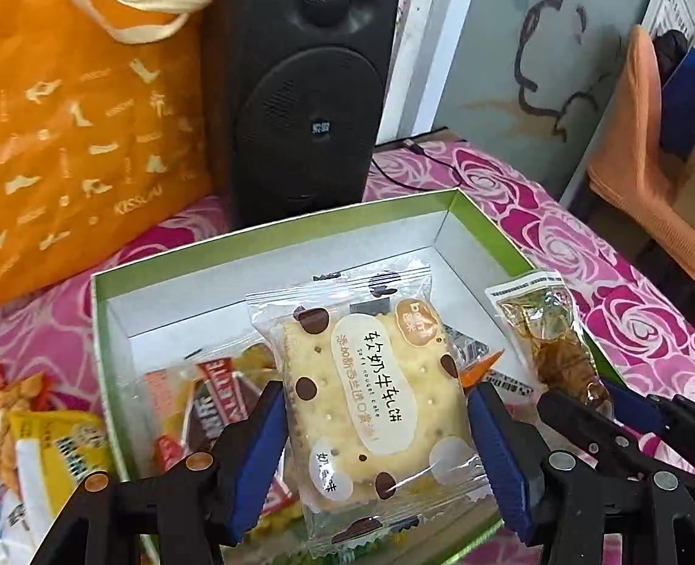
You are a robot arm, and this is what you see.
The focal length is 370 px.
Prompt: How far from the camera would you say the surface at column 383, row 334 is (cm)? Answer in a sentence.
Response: Looking through the camera, the surface at column 383, row 334 is about 12.2 cm away.

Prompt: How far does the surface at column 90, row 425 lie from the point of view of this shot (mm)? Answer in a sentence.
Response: The surface at column 90, row 425 sits 163 mm from the camera.

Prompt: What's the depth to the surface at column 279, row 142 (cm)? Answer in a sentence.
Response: The z-distance from the camera to the surface at column 279, row 142 is 23.4 cm.

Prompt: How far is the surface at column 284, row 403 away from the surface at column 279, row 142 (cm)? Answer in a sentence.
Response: Between the surface at column 284, row 403 and the surface at column 279, row 142, the distance is 18.1 cm.

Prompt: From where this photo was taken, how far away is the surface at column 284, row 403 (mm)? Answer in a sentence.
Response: Seen from the camera, the surface at column 284, row 403 lies at a depth of 109 mm.

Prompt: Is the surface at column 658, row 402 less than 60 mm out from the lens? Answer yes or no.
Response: no

